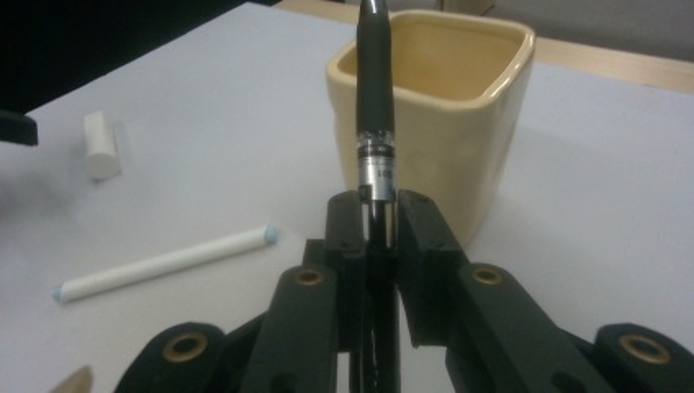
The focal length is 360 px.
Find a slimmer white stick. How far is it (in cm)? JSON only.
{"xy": [92, 284], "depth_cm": 23.1}
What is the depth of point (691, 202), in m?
0.23
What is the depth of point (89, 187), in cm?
30.9
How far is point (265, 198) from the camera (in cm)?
27.3
